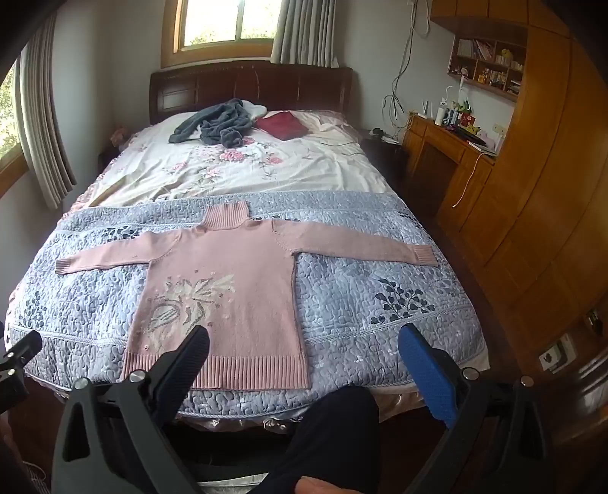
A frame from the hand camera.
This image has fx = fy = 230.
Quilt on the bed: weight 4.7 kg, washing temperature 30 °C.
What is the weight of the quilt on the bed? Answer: The quilt weighs 4.7 kg.
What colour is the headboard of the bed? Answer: Dark brown
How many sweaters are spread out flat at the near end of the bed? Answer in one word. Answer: One
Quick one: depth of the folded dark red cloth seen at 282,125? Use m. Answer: About 1.44 meters.
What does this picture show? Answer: A bedroom where a sweater is laid out flat on a quilt-covered bed, with robot gripper arms in the foreground and wooden furniture along the right side.
